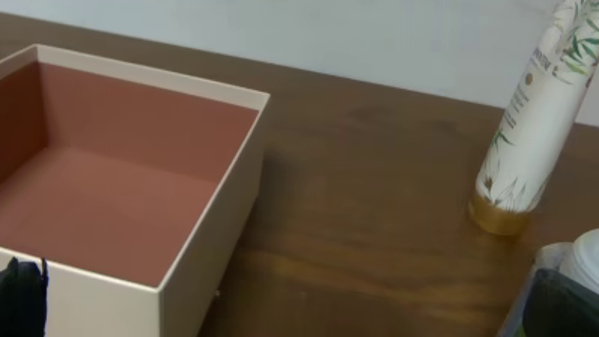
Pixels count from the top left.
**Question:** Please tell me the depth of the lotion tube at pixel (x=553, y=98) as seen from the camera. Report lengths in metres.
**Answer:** About 0.324 metres.

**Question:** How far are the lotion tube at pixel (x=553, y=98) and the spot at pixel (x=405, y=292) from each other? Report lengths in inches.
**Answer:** Somewhere around 6.3 inches.

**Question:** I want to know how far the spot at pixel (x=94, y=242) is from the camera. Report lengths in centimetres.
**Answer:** Estimated at 32.6 centimetres.

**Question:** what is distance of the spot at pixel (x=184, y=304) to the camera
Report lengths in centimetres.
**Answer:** 24.1 centimetres.

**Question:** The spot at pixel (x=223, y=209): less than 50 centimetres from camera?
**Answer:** yes

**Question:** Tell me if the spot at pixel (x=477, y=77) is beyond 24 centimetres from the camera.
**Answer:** yes

